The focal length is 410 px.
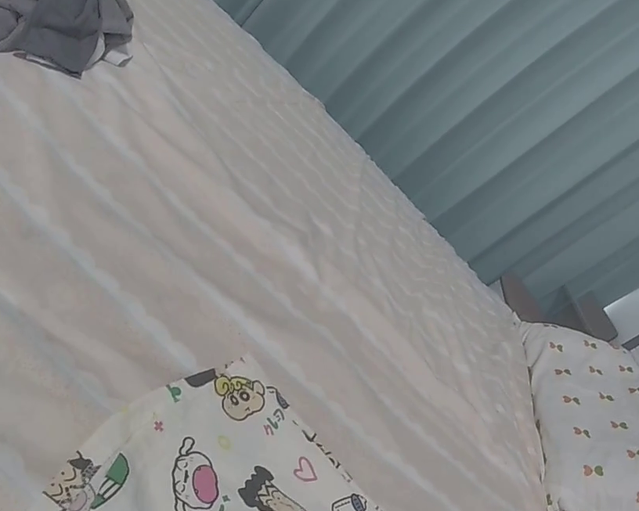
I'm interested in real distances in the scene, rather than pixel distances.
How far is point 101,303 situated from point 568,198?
4.800 ft

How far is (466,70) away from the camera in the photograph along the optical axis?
4.150 feet

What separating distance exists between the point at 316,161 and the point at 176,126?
0.324 metres

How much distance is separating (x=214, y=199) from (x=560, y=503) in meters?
0.753

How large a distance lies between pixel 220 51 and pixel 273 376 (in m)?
0.796

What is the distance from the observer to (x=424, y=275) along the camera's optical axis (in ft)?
2.715

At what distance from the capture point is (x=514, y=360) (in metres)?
0.875

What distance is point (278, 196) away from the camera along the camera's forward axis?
61.9 centimetres

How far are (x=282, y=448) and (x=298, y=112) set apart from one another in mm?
807

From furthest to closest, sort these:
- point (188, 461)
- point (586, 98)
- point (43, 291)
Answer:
point (586, 98) > point (43, 291) > point (188, 461)

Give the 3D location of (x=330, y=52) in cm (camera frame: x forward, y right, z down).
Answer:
(137.2, 1.7, -68.3)

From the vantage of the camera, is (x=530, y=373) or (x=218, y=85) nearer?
(x=218, y=85)

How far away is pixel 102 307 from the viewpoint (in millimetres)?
306

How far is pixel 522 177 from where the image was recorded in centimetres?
132.4

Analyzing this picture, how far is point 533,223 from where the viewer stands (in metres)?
1.386

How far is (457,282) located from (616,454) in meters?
0.550

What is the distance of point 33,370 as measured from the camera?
23.7 cm

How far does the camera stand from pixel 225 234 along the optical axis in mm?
471

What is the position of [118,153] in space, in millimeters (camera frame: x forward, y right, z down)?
(450, -219, -119)

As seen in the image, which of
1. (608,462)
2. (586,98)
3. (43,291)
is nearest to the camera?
(43,291)

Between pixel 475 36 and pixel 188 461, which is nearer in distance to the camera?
pixel 188 461

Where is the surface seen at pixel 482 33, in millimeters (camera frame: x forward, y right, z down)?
(1209, 469, -733)
